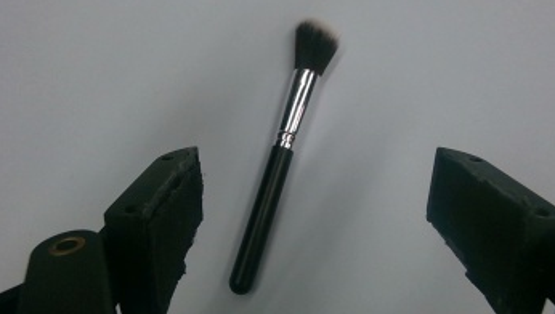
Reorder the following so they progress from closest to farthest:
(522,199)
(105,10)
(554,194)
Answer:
1. (522,199)
2. (554,194)
3. (105,10)

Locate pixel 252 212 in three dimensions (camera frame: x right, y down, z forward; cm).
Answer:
(-1.2, 2.8, 17.8)

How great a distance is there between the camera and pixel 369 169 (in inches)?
7.28

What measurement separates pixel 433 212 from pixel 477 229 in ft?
0.061

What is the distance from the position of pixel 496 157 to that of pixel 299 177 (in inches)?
4.14

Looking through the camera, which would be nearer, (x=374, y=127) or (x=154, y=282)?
(x=154, y=282)

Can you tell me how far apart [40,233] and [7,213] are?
0.93 inches

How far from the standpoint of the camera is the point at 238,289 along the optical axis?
0.555 ft

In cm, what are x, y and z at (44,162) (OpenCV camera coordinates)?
(-13.2, 0.3, 20.0)

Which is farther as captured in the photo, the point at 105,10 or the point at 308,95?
the point at 105,10

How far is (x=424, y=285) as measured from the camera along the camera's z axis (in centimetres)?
16.9

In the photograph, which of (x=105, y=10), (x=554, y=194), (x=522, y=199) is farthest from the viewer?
(x=105, y=10)

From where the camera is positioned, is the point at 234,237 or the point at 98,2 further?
the point at 98,2

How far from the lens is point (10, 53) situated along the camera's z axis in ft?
0.722

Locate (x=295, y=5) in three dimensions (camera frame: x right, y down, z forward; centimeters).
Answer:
(1.2, -9.4, 21.3)

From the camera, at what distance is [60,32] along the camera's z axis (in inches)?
8.72

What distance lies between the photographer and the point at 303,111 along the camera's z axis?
19.0 centimetres

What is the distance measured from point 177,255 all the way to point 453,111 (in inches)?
6.62

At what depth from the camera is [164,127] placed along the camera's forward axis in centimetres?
20.0

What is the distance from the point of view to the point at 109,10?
223 mm

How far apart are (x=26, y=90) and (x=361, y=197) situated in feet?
0.684

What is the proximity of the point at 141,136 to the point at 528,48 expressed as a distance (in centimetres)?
22.8

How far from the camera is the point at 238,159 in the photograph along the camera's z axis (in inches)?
7.56
